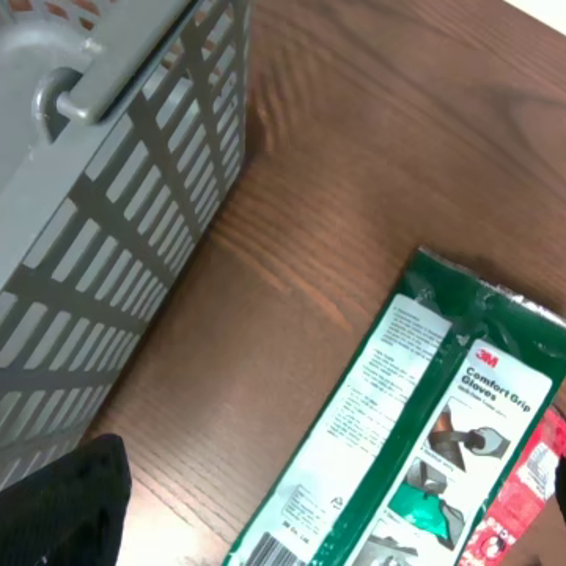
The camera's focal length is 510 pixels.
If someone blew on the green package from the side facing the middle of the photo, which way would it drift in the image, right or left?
right
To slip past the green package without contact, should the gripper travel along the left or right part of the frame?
left
